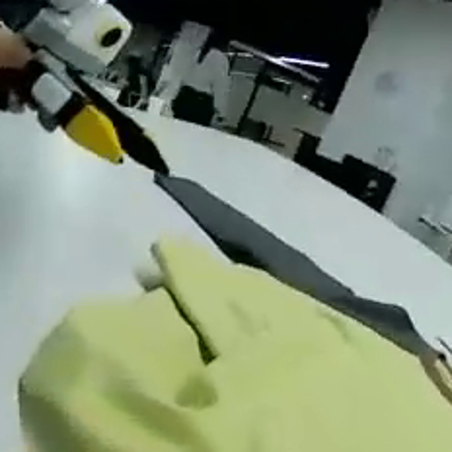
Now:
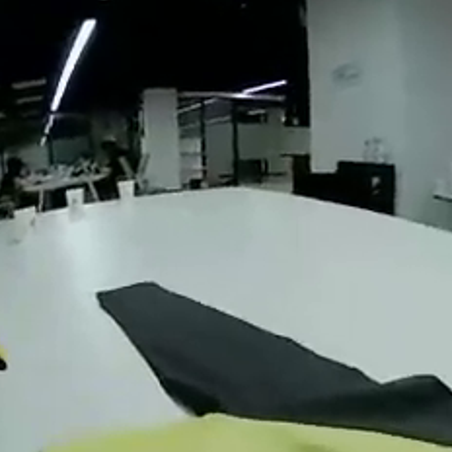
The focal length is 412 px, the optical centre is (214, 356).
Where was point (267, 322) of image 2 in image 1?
[288, 241]
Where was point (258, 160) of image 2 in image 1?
[264, 124]
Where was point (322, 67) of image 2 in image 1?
[369, 68]
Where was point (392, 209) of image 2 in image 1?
[382, 213]
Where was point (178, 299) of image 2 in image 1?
[216, 200]
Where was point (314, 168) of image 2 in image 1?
[321, 151]
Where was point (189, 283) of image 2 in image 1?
[225, 195]
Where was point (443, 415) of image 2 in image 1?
[404, 334]
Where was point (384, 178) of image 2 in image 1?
[382, 185]
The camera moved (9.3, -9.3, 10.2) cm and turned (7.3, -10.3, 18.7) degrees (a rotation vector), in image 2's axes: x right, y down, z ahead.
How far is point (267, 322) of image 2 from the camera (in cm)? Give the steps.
Match in image 1: (288, 241)
Lens distortion: too large to triangulate
Depth ≈ 42.7 cm
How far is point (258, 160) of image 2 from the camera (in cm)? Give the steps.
Match in image 1: (264, 124)
Lens distortion: too large to triangulate
Depth ≈ 556.2 cm
